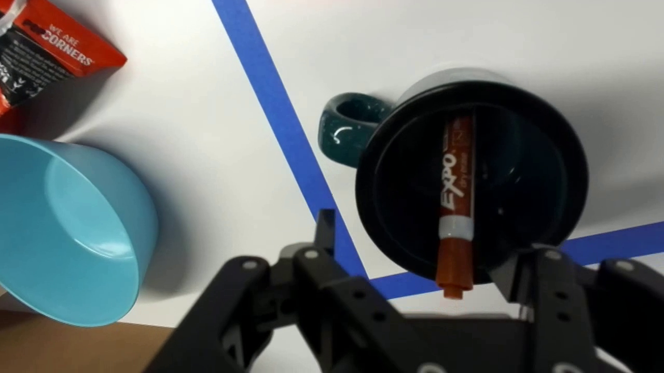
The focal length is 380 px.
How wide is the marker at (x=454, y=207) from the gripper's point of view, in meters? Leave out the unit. 0.016
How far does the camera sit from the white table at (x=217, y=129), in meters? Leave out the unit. 0.299
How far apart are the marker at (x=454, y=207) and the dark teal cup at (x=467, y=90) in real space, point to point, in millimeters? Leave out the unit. 60
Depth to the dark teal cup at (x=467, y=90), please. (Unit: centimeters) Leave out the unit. 16.2
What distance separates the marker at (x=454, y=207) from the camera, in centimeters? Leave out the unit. 19.2
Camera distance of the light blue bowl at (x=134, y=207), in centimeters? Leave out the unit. 30.0
